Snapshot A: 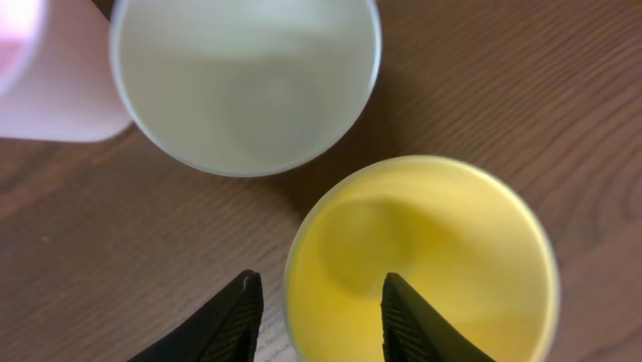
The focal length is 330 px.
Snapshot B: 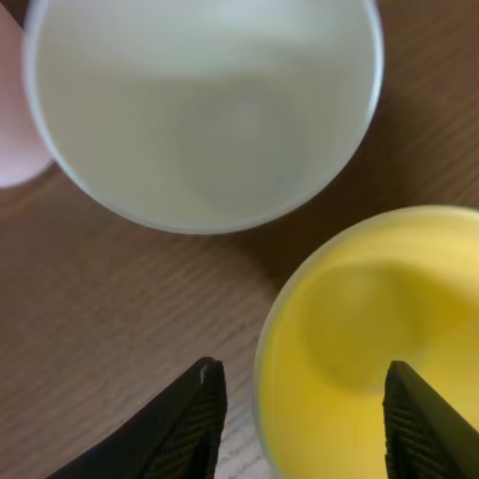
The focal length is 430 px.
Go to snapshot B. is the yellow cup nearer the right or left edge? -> right
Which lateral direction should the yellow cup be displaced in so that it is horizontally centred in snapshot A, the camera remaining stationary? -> left
